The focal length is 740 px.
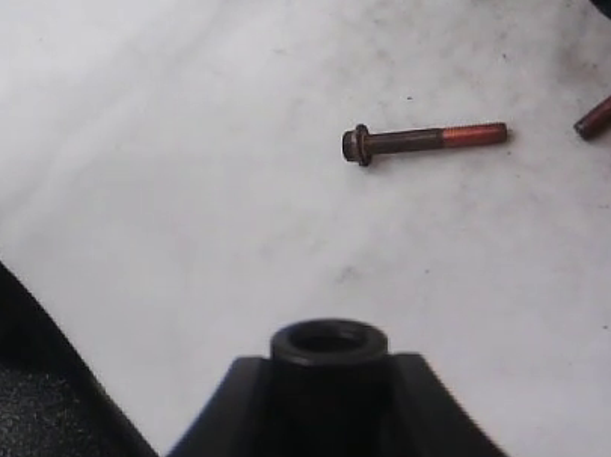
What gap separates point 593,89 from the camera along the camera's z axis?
1.019 feet

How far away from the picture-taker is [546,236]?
29.8cm

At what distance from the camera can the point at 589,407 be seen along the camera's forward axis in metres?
0.268

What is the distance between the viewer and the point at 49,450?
14.43 inches

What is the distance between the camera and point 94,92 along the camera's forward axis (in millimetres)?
464

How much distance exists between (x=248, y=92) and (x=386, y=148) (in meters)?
0.101

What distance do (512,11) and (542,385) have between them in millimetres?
174

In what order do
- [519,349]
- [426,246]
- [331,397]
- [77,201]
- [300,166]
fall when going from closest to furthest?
[331,397] → [519,349] → [426,246] → [300,166] → [77,201]

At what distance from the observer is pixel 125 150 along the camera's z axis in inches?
16.99

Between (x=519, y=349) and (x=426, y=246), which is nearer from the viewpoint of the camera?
(x=519, y=349)

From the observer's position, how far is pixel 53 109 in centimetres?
47.6

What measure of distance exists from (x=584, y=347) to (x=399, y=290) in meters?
0.079

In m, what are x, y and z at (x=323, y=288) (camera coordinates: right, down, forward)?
(0.008, 0.027, 0.337)

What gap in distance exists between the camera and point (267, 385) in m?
0.107

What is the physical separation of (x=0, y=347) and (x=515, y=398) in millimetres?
277

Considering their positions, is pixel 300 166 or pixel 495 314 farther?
pixel 300 166

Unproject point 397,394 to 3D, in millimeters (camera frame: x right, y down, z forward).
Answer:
(13, 23, 103)

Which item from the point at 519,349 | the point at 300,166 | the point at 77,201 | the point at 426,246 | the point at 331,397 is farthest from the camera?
the point at 77,201

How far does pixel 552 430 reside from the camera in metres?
0.271

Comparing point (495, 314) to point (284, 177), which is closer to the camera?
point (495, 314)

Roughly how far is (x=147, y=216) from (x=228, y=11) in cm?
13.1

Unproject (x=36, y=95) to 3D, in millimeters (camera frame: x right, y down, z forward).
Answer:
(-175, -87, 489)

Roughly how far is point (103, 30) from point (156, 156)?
0.387 feet
